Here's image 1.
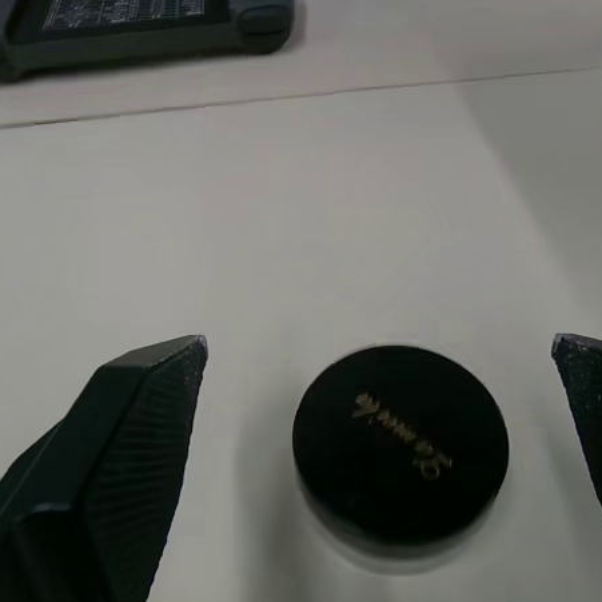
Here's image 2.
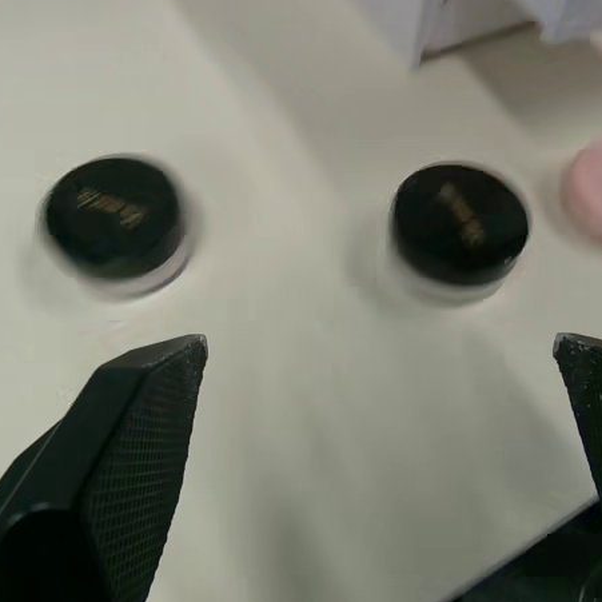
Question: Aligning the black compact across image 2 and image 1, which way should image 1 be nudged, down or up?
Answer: up

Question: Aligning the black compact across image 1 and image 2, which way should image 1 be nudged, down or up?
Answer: up

